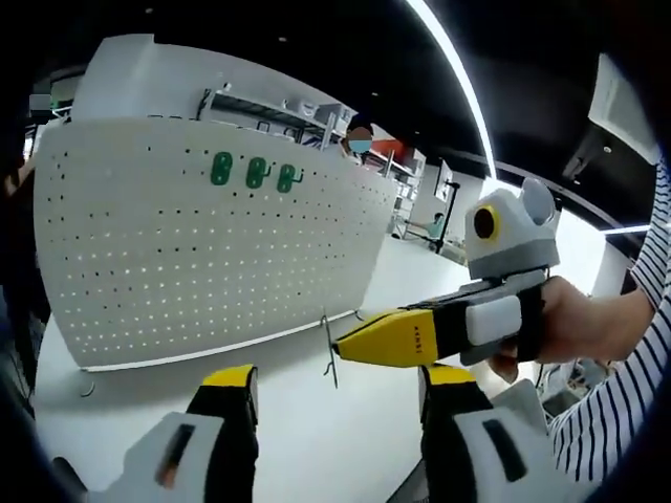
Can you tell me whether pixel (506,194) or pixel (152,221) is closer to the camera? Depth-wise, of pixel (506,194) and pixel (152,221), the nearer is pixel (506,194).
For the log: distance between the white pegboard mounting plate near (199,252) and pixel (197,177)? Measured in 3D, the distance from the white pegboard mounting plate near (199,252) to pixel (197,177) is 0.102 m.
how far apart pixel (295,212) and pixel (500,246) Taking depth into account, pixel (295,212) and pixel (500,246) are 0.300 m apart.
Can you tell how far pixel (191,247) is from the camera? Relative to the camera, pixel (191,247) sits at a depth of 0.253 m.
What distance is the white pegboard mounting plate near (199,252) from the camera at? Looking through the camera, the white pegboard mounting plate near (199,252) is about 0.264 m away.
